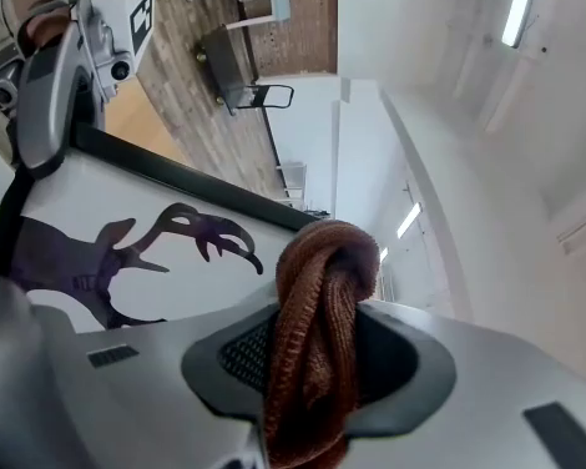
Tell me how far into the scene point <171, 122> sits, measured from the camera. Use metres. 1.40 metres.
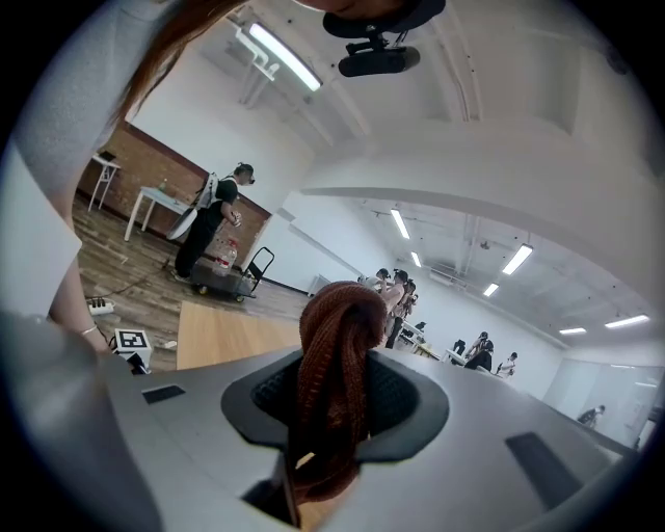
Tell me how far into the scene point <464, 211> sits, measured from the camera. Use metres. 1.16 metres.
